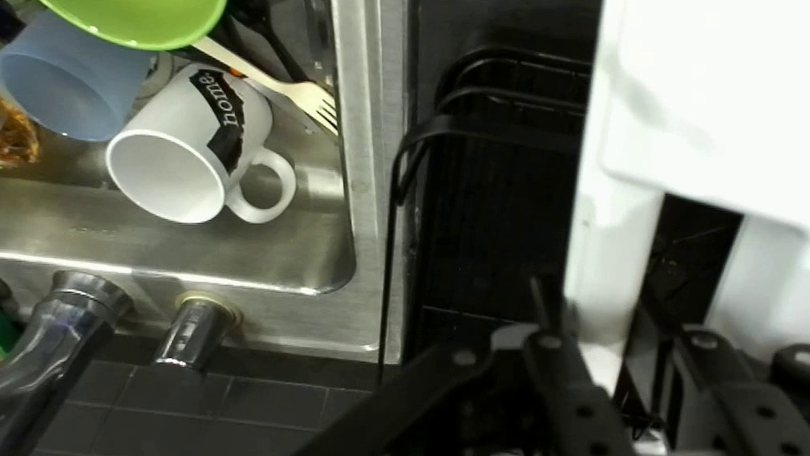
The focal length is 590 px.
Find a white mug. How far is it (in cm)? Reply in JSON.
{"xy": [183, 153], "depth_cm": 43.6}
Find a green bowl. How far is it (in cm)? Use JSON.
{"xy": [147, 5], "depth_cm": 37.8}
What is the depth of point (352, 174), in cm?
38.2
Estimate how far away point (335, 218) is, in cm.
53.4
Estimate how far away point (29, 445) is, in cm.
45.4
